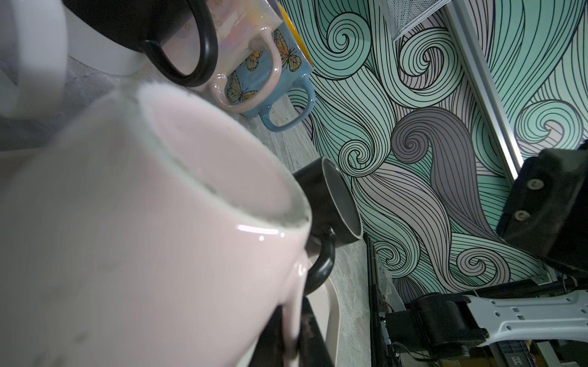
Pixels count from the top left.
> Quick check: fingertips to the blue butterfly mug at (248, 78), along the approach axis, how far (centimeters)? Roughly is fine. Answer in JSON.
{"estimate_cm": 23}
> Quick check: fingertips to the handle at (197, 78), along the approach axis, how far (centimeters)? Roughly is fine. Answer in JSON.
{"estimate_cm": 10}
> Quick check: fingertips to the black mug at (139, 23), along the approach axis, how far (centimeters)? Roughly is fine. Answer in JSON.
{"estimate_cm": 10}
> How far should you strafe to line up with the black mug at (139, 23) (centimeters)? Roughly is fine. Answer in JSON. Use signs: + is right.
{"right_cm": -9}
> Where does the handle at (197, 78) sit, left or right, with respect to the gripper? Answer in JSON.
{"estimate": "left"}
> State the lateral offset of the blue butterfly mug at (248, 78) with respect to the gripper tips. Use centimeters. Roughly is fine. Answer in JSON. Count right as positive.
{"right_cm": -5}
